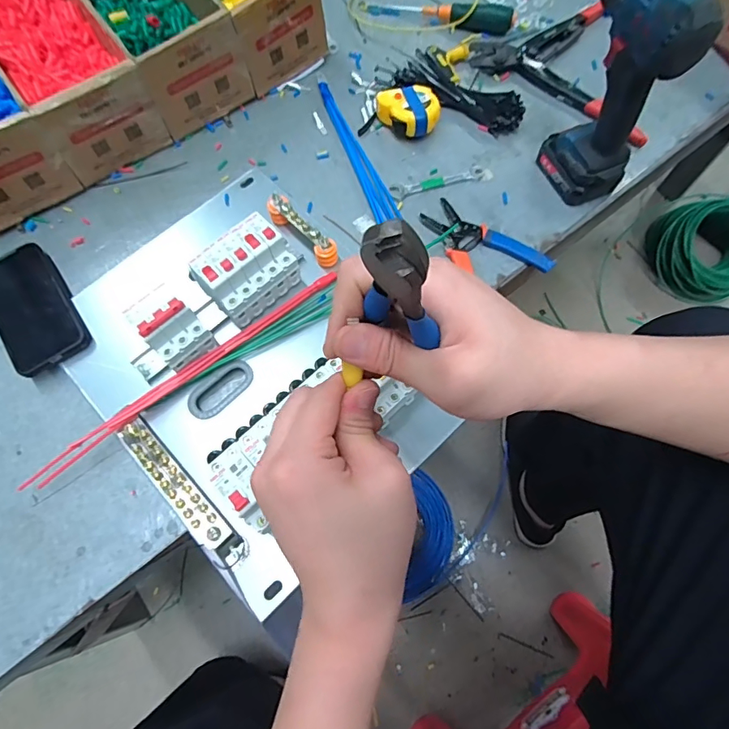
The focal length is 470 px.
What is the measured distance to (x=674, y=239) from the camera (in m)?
1.044

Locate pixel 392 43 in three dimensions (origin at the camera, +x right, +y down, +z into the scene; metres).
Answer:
(0.042, -0.478, 0.714)

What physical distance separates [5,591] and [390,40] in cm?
84.6

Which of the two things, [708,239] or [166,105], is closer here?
[166,105]

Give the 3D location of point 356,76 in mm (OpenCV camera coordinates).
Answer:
(-11, -411, 682)

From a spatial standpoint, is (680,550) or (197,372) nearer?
(680,550)

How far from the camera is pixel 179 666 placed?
787mm

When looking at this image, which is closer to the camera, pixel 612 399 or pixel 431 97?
pixel 612 399

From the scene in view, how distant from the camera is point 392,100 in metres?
0.625

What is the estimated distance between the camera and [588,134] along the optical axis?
0.545 metres

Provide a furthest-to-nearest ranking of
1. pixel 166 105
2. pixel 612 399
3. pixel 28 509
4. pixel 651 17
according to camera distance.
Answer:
pixel 166 105 > pixel 28 509 > pixel 651 17 > pixel 612 399

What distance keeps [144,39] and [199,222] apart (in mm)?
298

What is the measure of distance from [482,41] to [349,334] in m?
0.676

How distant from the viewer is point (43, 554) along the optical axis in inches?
17.69

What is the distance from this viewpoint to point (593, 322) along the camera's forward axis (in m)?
1.080

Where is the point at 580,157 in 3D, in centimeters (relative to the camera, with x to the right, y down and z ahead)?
(25.3, -24.2, 55.4)

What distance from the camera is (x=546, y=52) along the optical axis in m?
0.715

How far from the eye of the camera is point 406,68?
0.648m

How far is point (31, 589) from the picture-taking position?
1.435 feet

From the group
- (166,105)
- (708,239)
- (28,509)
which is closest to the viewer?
(28,509)

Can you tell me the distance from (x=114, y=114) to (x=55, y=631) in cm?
57.0

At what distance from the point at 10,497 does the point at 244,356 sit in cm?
27.5

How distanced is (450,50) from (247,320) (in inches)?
19.84
